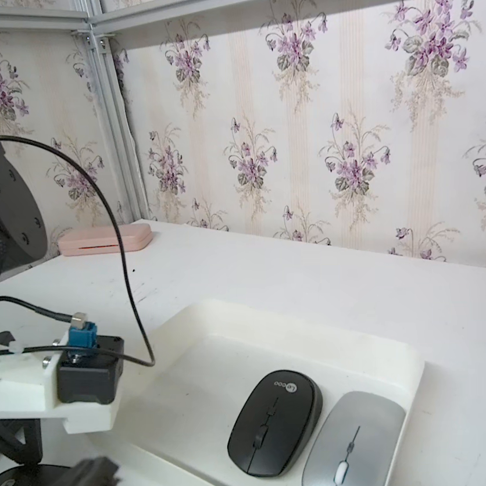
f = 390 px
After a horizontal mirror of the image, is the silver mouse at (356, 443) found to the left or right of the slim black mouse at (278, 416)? Left
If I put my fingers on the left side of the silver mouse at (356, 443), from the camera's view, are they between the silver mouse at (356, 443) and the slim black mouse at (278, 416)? Yes
